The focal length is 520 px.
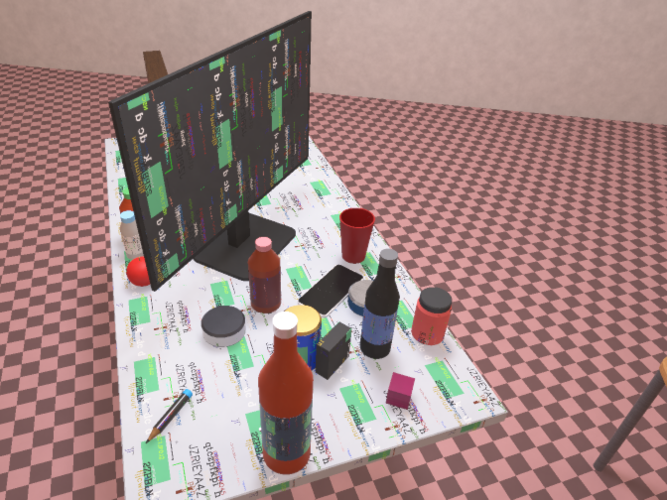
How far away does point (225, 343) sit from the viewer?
975 millimetres

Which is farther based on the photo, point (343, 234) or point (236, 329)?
point (343, 234)

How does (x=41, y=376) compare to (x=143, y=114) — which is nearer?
(x=143, y=114)

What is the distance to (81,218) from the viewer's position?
230.7cm

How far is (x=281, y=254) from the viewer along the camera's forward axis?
1212mm

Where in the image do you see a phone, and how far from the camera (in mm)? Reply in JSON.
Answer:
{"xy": [330, 290], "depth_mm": 1113}

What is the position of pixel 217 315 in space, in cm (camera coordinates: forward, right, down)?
(100.0, -22.5, 12.8)

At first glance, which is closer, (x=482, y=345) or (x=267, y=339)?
(x=267, y=339)

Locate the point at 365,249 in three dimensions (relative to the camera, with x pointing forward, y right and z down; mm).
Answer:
(1182, 73, -1)

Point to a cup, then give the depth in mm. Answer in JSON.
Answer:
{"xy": [355, 235], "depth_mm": 1137}

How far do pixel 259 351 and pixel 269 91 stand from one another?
54.3cm

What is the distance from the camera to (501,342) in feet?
6.089

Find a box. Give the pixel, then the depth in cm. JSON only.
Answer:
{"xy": [333, 350], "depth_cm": 90.0}

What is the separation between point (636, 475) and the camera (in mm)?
1491

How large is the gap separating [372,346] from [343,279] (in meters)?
0.219

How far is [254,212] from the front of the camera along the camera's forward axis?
134.0cm

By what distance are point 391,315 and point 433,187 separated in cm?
183.8

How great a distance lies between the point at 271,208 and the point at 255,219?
75 millimetres

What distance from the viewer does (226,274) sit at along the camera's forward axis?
1.142 meters

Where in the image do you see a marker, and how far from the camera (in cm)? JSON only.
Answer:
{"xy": [170, 414], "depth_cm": 84.8}

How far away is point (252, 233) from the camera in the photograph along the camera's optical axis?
1253 millimetres
